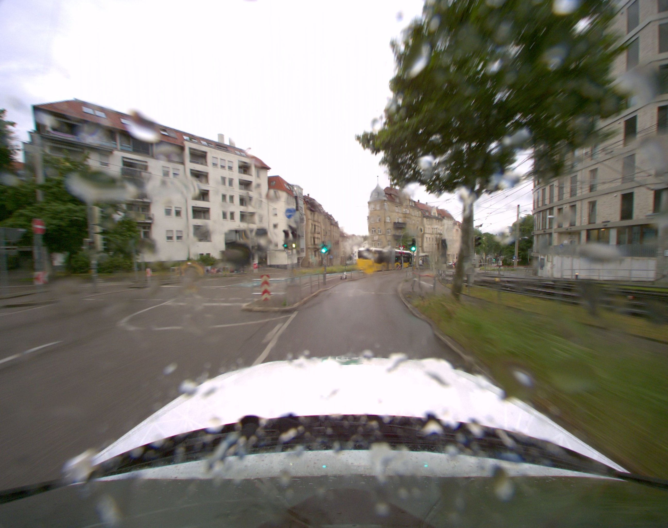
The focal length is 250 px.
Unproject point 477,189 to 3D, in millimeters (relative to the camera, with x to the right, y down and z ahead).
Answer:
(3746, -1951, 6734)

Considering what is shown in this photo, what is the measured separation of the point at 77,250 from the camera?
23.5 metres

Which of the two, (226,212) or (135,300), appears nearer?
(135,300)

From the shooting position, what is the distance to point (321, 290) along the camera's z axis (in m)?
12.8

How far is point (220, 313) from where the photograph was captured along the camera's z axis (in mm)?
7151

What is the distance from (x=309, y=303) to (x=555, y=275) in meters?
7.06

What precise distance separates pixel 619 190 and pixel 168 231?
4982 cm

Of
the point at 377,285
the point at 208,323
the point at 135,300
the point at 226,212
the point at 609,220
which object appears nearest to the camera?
the point at 208,323

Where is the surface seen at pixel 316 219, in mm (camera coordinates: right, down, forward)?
(-6110, -11617, 68174)

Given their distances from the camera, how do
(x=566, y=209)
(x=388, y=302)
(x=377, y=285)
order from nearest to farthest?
(x=388, y=302)
(x=377, y=285)
(x=566, y=209)

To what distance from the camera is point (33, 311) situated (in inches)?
308

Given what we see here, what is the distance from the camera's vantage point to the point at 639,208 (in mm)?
18943

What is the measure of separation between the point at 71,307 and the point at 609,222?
34899mm

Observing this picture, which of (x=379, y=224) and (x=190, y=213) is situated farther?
(x=379, y=224)

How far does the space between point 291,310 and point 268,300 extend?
3.08ft

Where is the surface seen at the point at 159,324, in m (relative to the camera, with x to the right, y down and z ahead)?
(-4.18, 1.43, 5.84)

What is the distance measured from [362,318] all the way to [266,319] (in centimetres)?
336

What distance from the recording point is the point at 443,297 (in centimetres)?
544

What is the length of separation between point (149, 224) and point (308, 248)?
35296 mm

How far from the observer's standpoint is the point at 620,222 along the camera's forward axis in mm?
20263

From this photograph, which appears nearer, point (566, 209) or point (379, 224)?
point (566, 209)

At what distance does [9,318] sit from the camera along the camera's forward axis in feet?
22.3

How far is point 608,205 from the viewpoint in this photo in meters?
21.4
